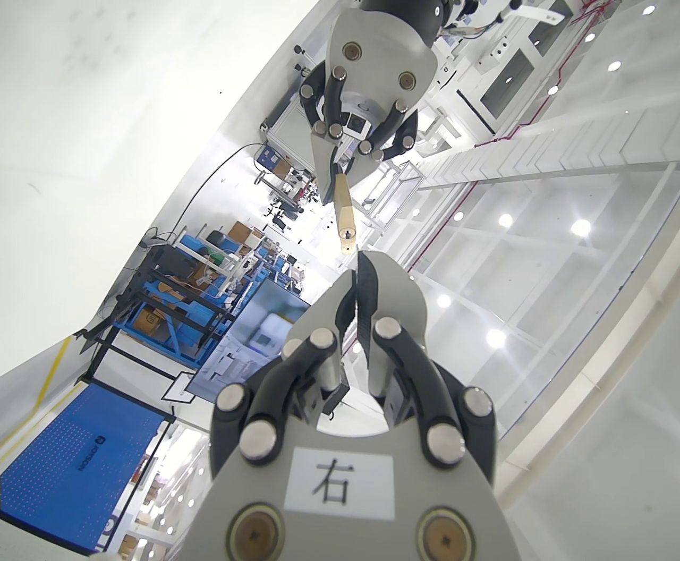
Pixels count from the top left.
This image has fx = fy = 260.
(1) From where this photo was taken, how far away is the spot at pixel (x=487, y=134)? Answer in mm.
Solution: 5738mm.
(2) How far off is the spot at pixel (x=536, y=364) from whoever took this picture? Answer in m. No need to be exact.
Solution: 2.87m.
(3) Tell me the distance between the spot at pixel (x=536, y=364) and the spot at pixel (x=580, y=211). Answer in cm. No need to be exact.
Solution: 217cm.
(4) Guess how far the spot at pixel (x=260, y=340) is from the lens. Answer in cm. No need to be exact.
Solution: 210cm.
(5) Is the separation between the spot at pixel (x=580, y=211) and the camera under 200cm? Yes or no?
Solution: No.
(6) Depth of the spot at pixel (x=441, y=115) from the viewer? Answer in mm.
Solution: 5906mm.
